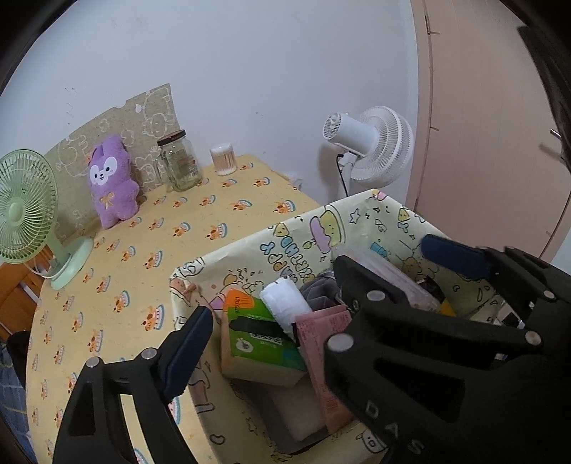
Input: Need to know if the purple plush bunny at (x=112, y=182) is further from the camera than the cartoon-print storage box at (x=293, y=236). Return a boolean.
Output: True
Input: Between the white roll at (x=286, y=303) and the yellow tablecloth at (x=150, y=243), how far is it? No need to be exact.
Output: Around 32cm.
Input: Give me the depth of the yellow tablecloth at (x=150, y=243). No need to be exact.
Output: Around 34cm.
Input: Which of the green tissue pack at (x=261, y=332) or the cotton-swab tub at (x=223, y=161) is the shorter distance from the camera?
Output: The green tissue pack.
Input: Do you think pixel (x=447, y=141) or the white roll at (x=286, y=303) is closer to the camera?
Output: The white roll at (x=286, y=303).
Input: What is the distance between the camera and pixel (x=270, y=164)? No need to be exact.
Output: Around 69cm.
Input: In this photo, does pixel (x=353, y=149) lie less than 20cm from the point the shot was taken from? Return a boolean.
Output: False
